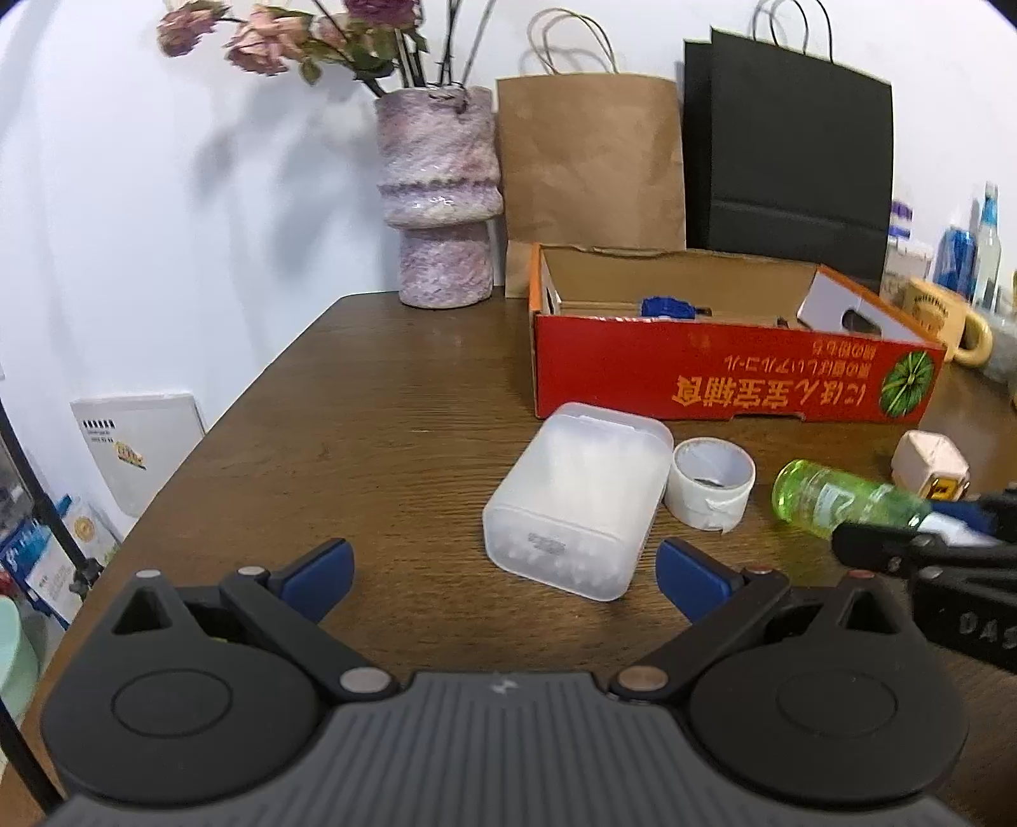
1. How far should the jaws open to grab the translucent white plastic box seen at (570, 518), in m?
0.061 m
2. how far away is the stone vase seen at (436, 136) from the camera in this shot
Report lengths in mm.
391 mm
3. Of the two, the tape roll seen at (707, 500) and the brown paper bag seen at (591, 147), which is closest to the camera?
the tape roll
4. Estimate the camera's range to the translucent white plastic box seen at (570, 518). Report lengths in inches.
6.8 in
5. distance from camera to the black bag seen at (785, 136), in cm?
37.2 cm
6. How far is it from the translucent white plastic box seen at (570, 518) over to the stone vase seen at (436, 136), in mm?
391 mm
